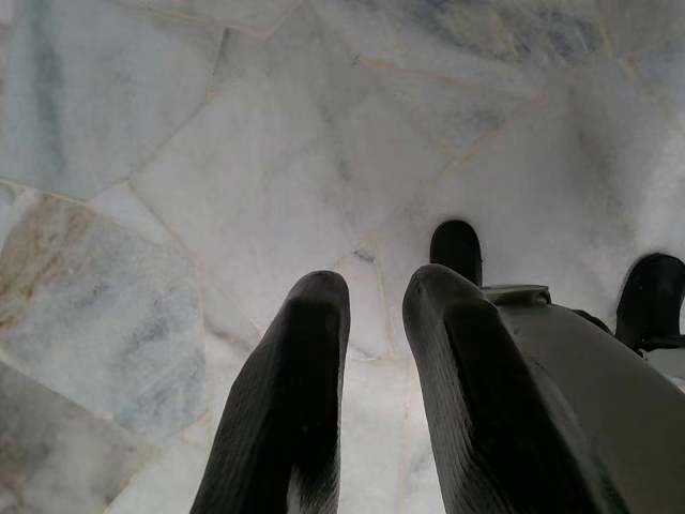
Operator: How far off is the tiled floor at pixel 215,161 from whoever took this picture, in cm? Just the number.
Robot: 68.9
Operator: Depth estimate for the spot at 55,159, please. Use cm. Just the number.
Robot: 73.8
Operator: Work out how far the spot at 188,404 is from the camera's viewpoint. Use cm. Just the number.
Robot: 73.9
